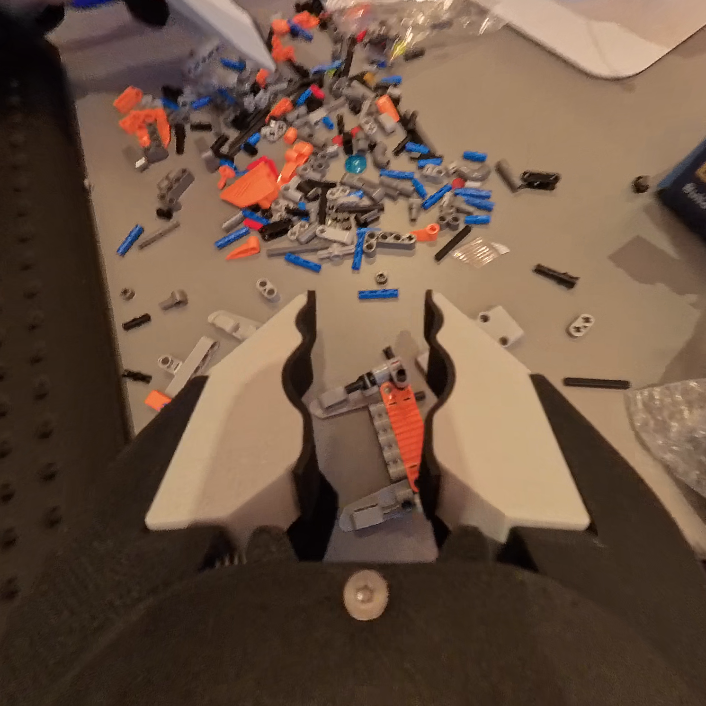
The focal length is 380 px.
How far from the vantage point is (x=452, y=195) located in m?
0.24

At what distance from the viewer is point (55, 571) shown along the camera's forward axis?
2.36 inches

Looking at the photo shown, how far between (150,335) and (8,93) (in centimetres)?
24.9

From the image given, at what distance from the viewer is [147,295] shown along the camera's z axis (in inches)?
9.81

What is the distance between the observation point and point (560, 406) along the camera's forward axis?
8.2 cm

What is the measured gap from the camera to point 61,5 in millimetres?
285

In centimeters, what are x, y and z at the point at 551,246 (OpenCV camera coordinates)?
(12.1, -6.5, 22.2)

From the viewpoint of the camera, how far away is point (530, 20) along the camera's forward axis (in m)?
0.28

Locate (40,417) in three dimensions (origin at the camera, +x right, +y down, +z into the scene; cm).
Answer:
(-16.2, 3.2, 20.9)

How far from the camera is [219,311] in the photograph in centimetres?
23.5

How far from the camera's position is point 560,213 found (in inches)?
8.95

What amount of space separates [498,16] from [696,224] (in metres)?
0.22

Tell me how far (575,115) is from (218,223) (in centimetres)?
25.8

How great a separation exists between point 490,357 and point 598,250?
0.17 meters

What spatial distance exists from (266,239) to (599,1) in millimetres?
320

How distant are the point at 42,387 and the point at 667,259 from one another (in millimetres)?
356

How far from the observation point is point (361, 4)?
0.29 meters

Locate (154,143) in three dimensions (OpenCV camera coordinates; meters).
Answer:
(-0.143, -0.154, 0.275)
